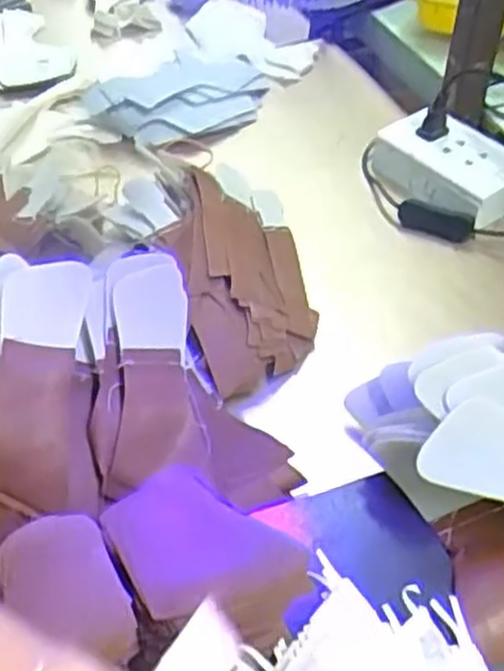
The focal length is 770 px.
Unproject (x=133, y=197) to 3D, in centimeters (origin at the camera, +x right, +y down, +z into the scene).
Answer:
(-9.6, -11.2, 62.6)

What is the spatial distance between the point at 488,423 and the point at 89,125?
1.712ft

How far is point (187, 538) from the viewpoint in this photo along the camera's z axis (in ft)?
1.194

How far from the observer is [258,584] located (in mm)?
346

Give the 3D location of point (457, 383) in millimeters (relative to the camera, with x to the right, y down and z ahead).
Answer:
(107, 26, 409)

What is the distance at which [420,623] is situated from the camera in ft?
1.242

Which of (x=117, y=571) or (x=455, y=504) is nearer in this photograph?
(x=117, y=571)

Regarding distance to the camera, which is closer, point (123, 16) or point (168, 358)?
point (168, 358)

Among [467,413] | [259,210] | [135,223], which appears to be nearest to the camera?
[467,413]

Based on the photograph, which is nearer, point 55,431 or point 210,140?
point 55,431

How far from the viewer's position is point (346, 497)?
17.59 inches

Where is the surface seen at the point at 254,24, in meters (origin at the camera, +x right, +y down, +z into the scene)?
(0.002, -0.345, 0.880)

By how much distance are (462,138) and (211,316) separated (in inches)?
11.85

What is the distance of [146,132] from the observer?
732 millimetres

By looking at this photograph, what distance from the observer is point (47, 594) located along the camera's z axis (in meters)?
0.345

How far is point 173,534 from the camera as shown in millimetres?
366

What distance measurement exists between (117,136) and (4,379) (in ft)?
1.269

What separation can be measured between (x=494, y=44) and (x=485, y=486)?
0.436 m

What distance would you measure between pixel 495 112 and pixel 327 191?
0.548 feet

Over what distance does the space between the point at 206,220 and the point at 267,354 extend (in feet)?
0.401

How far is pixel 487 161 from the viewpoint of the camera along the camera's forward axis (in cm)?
66.2

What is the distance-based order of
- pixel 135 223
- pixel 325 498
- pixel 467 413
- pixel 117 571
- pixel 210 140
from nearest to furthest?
pixel 117 571, pixel 467 413, pixel 325 498, pixel 135 223, pixel 210 140

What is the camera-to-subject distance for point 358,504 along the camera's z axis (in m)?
0.443
